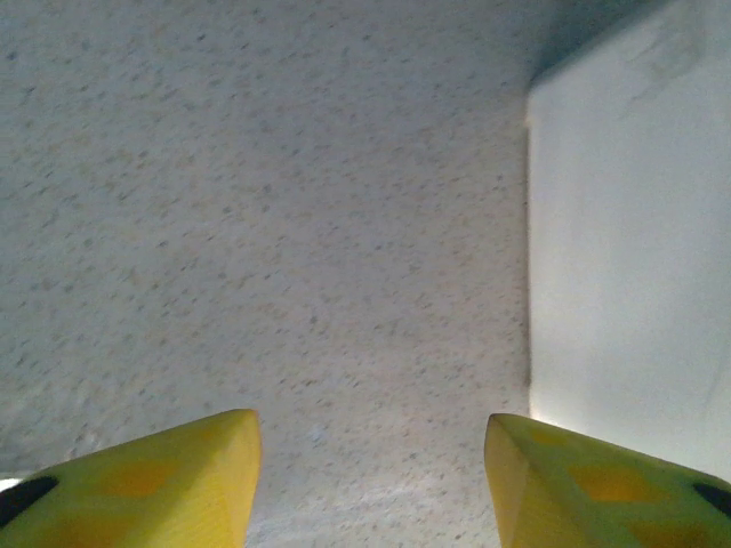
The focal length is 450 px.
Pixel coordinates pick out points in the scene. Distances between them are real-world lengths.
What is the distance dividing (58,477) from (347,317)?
221 millimetres

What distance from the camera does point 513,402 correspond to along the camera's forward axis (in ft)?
1.09

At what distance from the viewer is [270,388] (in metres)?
0.27

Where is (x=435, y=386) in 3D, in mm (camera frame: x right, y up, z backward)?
(49, -78, -307)

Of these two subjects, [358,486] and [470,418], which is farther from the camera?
[470,418]

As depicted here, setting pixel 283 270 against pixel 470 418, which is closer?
pixel 283 270

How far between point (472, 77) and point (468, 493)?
29.9 centimetres

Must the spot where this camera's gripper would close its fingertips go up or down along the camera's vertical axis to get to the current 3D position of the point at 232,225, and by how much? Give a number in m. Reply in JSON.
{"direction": "up", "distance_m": 0.062}

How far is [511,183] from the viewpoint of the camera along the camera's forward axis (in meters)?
0.33

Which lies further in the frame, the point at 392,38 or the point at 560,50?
the point at 560,50

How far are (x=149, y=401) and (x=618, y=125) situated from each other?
0.994ft

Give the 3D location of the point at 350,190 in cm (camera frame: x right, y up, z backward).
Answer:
(-1.0, 5.3, -28.2)

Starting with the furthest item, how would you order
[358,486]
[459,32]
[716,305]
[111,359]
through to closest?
[459,32] > [358,486] > [111,359] > [716,305]

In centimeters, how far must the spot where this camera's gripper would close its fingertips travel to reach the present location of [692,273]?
18.9

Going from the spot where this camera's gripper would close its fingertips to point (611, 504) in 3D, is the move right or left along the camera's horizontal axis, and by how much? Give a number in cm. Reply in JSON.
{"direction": "right", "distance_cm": 3.3}

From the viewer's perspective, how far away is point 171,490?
0.06 m

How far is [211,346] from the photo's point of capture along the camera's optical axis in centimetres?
25.3

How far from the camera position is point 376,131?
0.29 metres

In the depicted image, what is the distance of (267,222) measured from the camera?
264mm

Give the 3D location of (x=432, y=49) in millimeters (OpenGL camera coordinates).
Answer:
(46, 153, -303)

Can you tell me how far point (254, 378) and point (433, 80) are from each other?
0.23 m

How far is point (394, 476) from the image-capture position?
0.30 metres

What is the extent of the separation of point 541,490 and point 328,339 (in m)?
0.22

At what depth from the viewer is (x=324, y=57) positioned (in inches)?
10.83

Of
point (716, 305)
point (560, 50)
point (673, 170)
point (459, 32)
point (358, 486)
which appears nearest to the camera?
point (716, 305)

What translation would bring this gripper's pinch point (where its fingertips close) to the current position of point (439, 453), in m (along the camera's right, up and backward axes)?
(0.050, -0.092, -0.216)

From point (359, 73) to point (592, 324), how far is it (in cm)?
21.2
